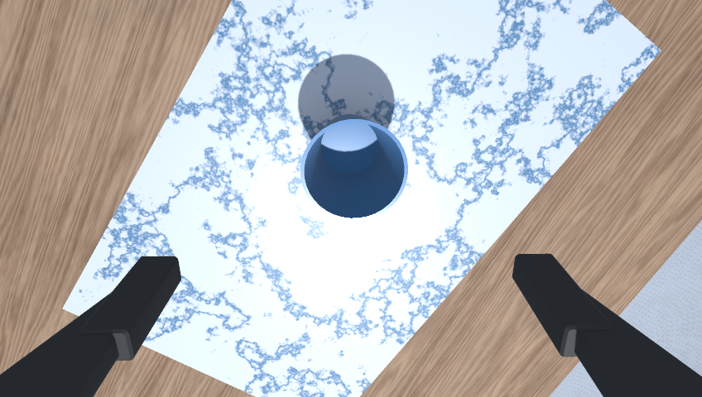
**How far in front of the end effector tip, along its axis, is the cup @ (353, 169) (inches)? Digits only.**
12.9

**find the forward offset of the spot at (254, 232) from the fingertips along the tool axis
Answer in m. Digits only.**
0.327

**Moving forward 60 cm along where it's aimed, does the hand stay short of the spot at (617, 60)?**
no

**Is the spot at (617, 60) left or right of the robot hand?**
right

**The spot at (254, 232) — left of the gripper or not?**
yes

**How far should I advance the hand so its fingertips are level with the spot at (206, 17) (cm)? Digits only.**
32.7

